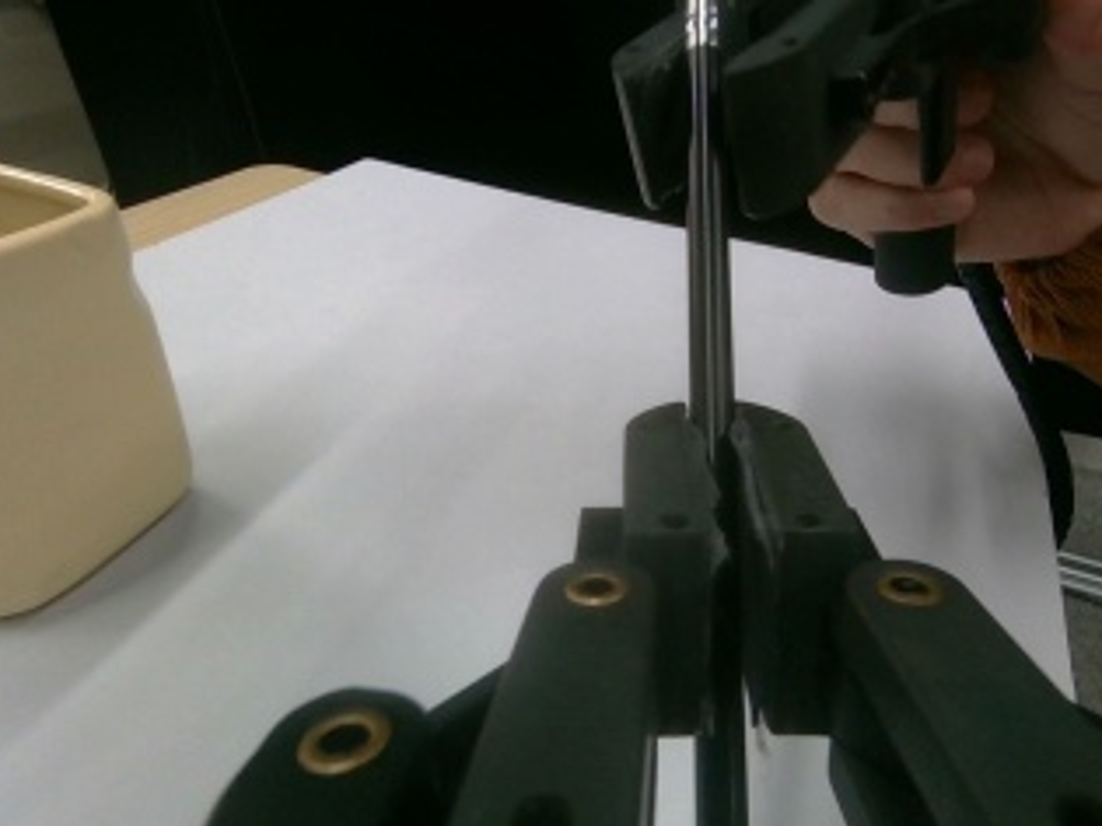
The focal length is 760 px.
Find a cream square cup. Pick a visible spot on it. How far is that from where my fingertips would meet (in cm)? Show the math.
Where the fingertips would meet: at (702, 470), depth ≈ 11.4 cm
Cream square cup: at (40, 446), depth ≈ 20.9 cm
Ahead = object depth - fingertip depth = 20.9 - 11.4 = 9.5 cm
Right of the fingertips ≈ -17.6 cm
Down from the fingertips ≈ 0.0 cm
Total distance = √(ahead² + right² + down²) = √(9.5² + (-17.6)² + 0.0²) = 20.0 cm
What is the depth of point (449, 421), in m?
0.332
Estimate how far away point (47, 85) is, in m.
1.362
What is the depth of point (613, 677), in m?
0.061
